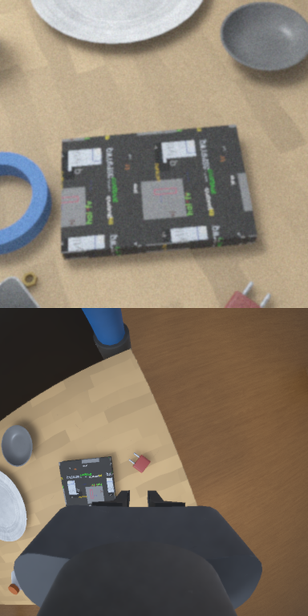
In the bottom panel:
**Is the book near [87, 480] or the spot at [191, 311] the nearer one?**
the book near [87, 480]

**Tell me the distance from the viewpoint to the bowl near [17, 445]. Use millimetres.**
424 millimetres

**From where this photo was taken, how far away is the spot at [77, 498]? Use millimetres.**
438 millimetres

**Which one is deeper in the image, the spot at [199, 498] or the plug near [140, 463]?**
the spot at [199, 498]

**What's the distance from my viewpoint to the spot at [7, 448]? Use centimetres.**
41.6 centimetres

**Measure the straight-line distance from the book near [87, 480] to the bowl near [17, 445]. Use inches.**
9.0 inches

